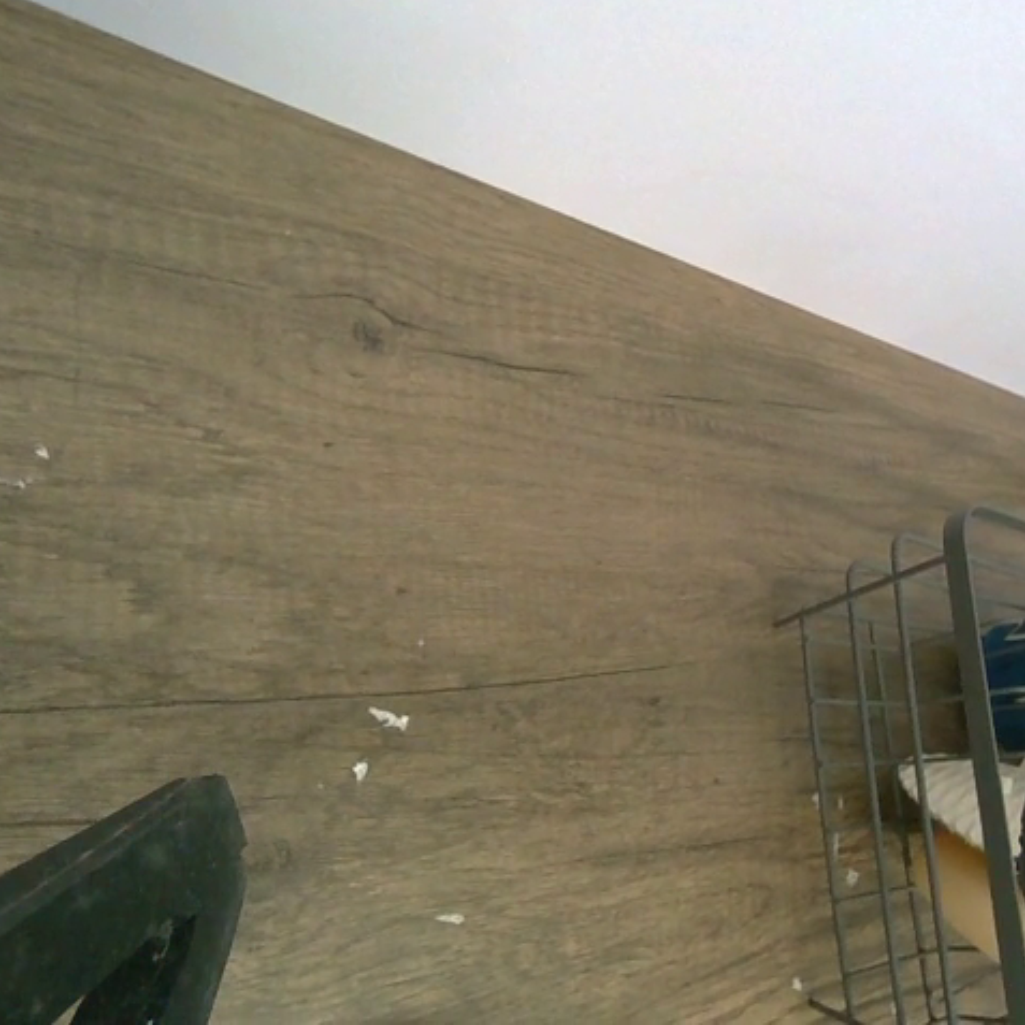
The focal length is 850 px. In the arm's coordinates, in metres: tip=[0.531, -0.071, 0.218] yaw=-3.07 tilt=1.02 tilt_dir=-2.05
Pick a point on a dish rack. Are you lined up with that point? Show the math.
Dish rack: pixel (882, 669)
Spot straight below the gripper: (180, 842)
Gap right in the image ≈ 0.358 m
Gap up in the image ≈ 0.094 m
Image right, in the arm's axes = (cos(yaw), sin(yaw)) = (cos(-3.07), sin(-3.07)) = (-0.997, -0.072)
Image up, in the arm's axes = (-sin(yaw), cos(yaw)) = (0.072, -0.997)
Move = gap right · image right + gap up · image up = 0.358 · (-0.997, -0.072) + 0.094 · (0.072, -0.997) = (-0.350, -0.119) m
Goal = tip + move = (0.531, -0.071) + (-0.350, -0.119) = (0.181, -0.190) m
Distance to move = √((-0.350)² + (-0.119)²) = 0.370 m
Lined up (within 0.02 m)? 0.370 ≥ 0.02, so no
